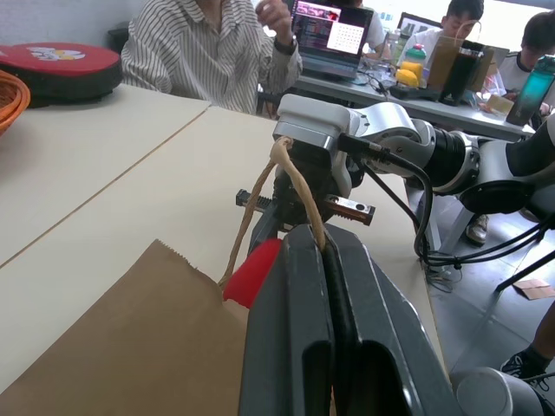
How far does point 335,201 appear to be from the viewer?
0.848ft

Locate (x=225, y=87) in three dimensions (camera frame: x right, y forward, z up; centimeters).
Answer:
(-17.6, 112.2, 39.7)

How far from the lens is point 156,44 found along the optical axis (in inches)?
40.15

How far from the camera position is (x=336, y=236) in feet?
0.267

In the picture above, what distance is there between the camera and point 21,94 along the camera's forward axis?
0.430 metres

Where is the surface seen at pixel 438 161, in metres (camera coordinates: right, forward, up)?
(0.161, 0.348, 0.048)

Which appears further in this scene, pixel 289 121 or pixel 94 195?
pixel 94 195

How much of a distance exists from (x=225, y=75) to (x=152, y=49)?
23.1 cm

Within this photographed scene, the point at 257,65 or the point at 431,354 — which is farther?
the point at 257,65

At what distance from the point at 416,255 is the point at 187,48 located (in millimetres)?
952

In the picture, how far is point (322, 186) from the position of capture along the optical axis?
0.249 metres

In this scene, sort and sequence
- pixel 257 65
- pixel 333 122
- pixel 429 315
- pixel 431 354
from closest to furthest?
pixel 431 354 → pixel 333 122 → pixel 429 315 → pixel 257 65

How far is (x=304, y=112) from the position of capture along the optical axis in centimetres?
22.3

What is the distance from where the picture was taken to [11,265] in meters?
0.302

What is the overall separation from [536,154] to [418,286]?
17.2 centimetres

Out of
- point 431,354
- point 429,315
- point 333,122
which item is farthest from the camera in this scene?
point 429,315

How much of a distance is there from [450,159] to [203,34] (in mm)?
927

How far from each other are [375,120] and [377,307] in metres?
0.292

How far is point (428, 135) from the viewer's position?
335 mm

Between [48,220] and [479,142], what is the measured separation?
1.545ft

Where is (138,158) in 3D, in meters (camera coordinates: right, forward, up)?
(-0.209, 0.506, 0.075)

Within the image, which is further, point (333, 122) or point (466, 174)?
point (466, 174)

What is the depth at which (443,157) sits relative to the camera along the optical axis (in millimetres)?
347
